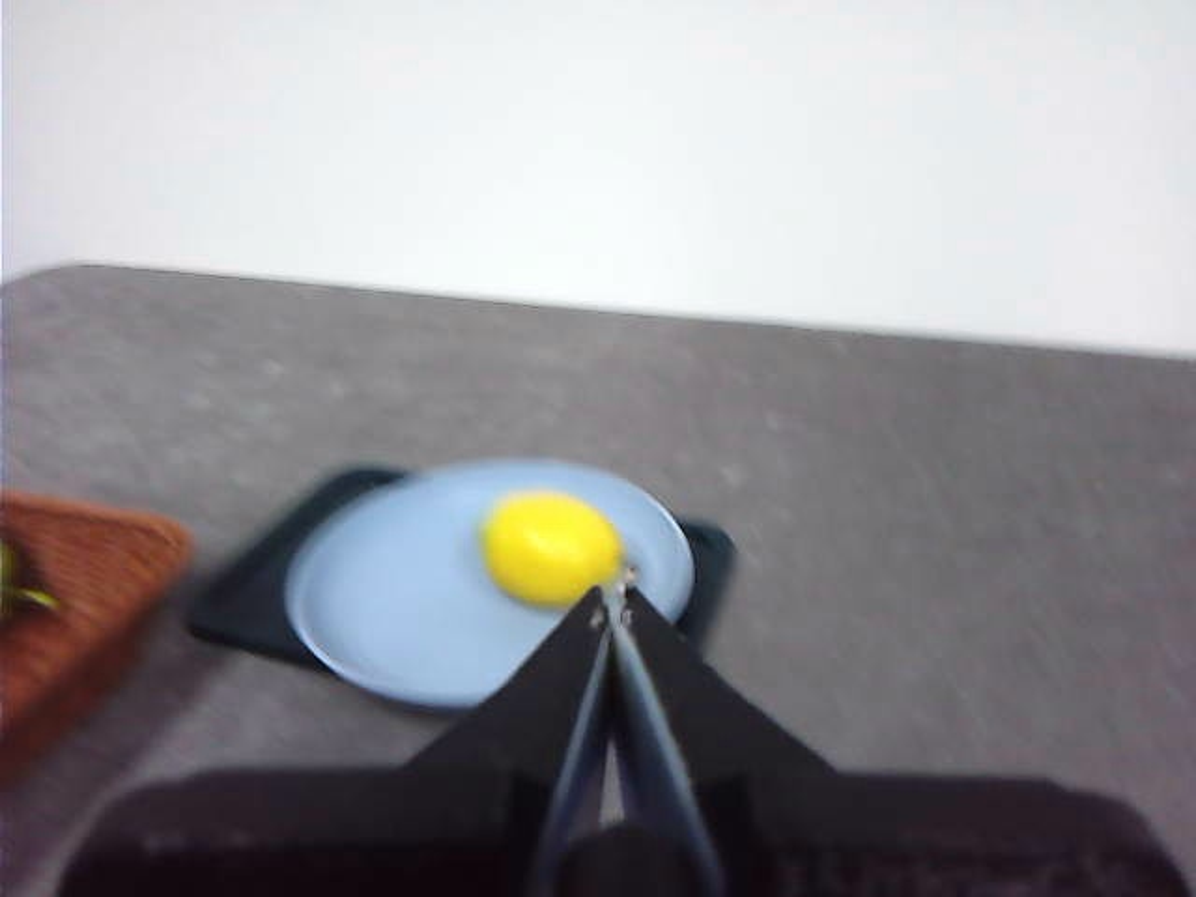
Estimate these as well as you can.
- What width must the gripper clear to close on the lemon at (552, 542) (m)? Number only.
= 0.072
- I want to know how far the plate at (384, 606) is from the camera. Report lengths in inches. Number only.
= 17.3
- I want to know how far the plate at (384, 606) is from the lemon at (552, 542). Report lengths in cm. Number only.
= 10.2
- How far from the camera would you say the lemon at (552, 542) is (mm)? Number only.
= 409
